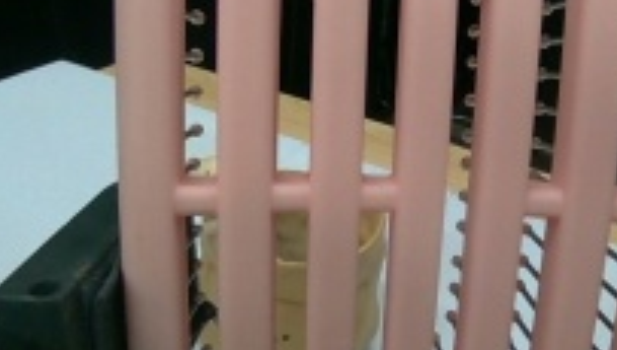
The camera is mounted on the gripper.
From the lens, the spot at pixel 126,311 is about 0.08m away.
The direct distance between the spot at pixel 496,187 and the spot at pixel 423,105 works out to 0.01m.
Compared with the spot at pixel 542,199, the spot at pixel 89,92 is farther from the lens by 0.50m.
The picture puts the spot at pixel 496,187 at a depth of 0.07m.
